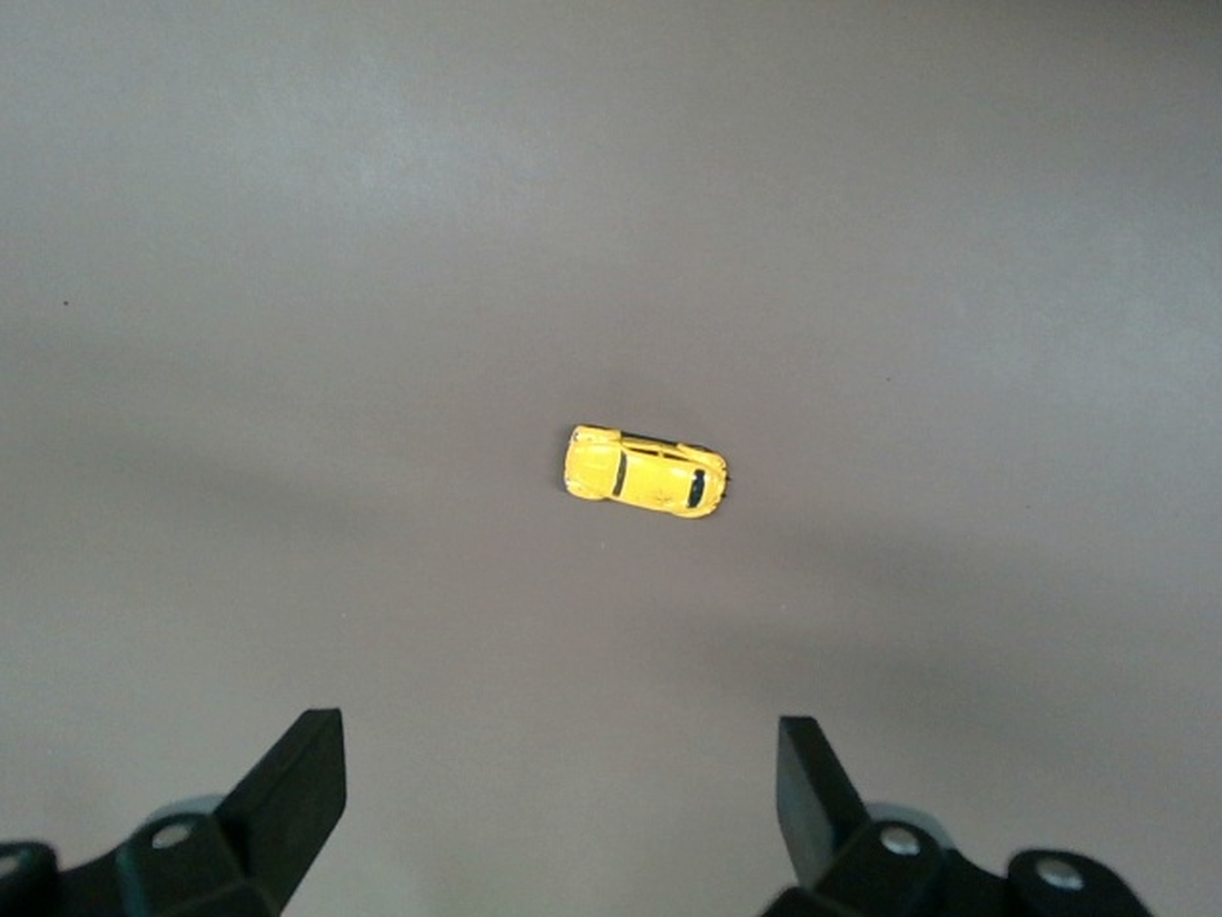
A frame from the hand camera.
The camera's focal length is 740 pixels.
Set the gripper width for the yellow beetle car @ x=646, y=472: how wide is it?
4.6 centimeters.
